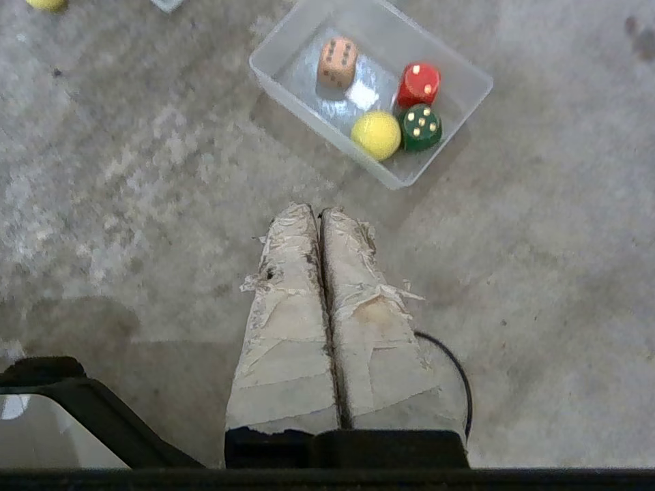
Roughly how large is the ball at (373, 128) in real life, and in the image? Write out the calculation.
Physical size ≈ 6.3 cm
Edge pixels: (360, 117), (397, 148)
Apparent size = √((397 - 360)² + (148 - 117)²) = 48 px
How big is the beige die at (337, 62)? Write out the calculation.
Physical size ≈ 4.8 cm
Edge pixels: (319, 59), (355, 65)
Apparent size = √((355 - 319)² + (65 - 59)²) = 36 px
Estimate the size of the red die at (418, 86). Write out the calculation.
Physical size ≈ 5.3 cm
Edge pixels: (414, 104), (424, 64)
Apparent size = √((424 - 414)² + (104 - 64)²) = 41 px
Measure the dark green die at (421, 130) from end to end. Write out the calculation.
Physical size ≈ 5.8 cm
Edge pixels: (419, 104), (423, 149)
Apparent size = √((423 - 419)² + (149 - 104)²) = 45 px
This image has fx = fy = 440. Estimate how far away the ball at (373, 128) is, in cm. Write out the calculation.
Depth = focal length × physical size / apparent size = 440 × 6.3 / 48 = 57.8 cm
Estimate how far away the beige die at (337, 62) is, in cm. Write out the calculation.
Depth = focal length × physical size / apparent size = 440 × 4.8 / 36 = 58.7 cm
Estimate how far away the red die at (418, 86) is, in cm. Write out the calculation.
Depth = focal length × physical size / apparent size = 440 × 5.3 / 41 = 56.9 cm
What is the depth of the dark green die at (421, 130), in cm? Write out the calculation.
Depth = focal length × physical size / apparent size = 440 × 5.8 / 45 = 56.7 cm
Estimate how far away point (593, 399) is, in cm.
56.6
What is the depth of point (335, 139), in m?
0.587
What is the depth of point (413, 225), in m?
0.600
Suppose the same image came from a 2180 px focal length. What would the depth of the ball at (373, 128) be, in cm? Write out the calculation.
Depth = focal length × physical size / apparent size = 2180 × 6.3 / 48 = 286.1 cm
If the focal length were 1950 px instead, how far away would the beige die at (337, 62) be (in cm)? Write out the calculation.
Depth = focal length × physical size / apparent size = 1950 × 4.8 / 36 = 260.0 cm
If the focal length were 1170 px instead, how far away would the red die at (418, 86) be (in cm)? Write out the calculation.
Depth = focal length × physical size / apparent size = 1170 × 5.3 / 41 = 151.2 cm
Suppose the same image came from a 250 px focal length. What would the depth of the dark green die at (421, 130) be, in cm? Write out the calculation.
Depth = focal length × physical size / apparent size = 250 × 5.8 / 45 = 32.2 cm
